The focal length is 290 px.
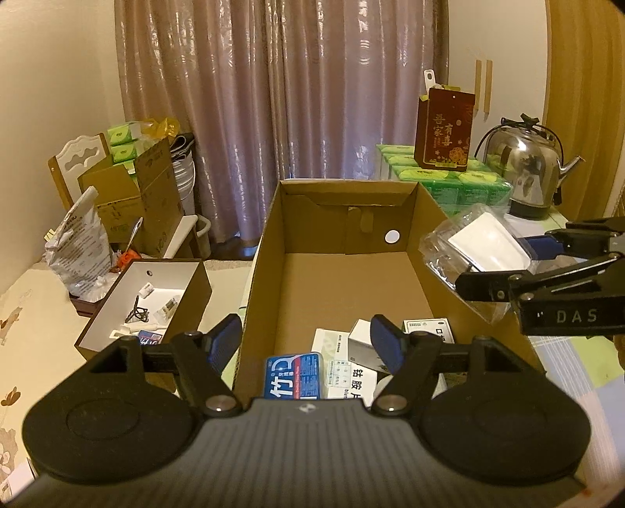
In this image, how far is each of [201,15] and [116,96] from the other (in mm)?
707

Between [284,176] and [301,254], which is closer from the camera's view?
[301,254]

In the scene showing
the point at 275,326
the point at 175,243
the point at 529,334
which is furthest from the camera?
the point at 175,243

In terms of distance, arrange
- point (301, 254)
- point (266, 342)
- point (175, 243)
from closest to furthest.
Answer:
point (266, 342)
point (301, 254)
point (175, 243)

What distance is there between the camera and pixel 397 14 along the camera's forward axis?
3.504 feet

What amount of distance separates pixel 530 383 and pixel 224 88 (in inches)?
62.89

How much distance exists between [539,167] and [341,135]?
44.26 inches

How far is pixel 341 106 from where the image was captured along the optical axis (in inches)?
55.28

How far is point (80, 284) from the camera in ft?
2.307

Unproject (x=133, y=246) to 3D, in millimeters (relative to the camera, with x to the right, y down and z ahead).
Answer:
(-617, -12, 908)

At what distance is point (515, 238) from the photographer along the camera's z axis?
178 millimetres

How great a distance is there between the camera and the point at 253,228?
174.6 centimetres

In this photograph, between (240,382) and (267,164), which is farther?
(267,164)

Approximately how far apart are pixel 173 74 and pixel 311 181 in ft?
4.727

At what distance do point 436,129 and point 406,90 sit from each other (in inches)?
40.61

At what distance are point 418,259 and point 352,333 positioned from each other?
0.680 ft

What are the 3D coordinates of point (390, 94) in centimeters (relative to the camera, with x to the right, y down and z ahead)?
(43.1, -80.2, 131.2)

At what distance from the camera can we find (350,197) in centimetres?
41.5

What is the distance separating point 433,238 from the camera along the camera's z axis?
18.9cm

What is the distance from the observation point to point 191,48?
1.182 metres

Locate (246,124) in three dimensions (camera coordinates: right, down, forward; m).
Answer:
(-0.318, -0.652, 1.400)

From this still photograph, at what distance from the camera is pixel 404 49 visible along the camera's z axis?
1168 mm

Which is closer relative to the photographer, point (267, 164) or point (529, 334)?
point (529, 334)
